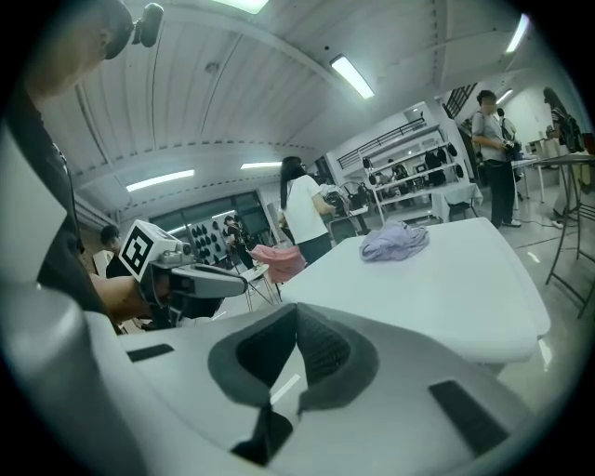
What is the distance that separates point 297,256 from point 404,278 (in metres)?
1.607

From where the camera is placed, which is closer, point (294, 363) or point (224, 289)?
point (224, 289)

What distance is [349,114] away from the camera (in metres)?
2.491

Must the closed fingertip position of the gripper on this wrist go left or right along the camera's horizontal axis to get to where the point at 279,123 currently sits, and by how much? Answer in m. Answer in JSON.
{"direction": "left", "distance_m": 0.315}

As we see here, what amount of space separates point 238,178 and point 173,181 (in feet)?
6.363

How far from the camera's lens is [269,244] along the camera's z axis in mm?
5054

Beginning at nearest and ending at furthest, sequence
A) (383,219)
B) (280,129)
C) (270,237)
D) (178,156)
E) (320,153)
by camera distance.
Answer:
1. (178,156)
2. (280,129)
3. (383,219)
4. (320,153)
5. (270,237)

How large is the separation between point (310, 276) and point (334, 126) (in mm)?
3780

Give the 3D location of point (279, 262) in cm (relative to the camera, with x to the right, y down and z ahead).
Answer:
(-22.9, 36.0, 186.4)

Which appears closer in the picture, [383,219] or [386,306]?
[386,306]

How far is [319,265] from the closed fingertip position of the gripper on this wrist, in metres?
0.605

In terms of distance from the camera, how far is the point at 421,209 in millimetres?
2664

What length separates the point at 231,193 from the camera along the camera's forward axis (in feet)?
13.983

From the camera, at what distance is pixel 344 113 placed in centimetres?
242.8

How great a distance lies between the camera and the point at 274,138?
2.690 meters

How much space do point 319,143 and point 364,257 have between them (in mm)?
4203

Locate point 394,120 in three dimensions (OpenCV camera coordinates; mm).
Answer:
(5658, -6665, 5686)

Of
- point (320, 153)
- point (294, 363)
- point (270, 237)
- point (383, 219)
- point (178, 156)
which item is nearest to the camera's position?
point (294, 363)

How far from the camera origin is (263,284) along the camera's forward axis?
2790 millimetres

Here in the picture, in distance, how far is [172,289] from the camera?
151 mm

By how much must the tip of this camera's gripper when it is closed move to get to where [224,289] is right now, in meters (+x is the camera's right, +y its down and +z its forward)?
(-0.091, 0.020, 0.066)

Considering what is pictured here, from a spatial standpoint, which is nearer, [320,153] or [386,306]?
[386,306]

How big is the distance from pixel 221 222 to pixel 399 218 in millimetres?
4948

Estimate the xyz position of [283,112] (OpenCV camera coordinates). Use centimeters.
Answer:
(-23.0, -214.8, 197.7)

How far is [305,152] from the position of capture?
384.1 cm

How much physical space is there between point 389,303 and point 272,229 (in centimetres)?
489.8

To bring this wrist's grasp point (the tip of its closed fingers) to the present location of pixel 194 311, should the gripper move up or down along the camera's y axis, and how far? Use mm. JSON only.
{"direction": "down", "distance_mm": 72}
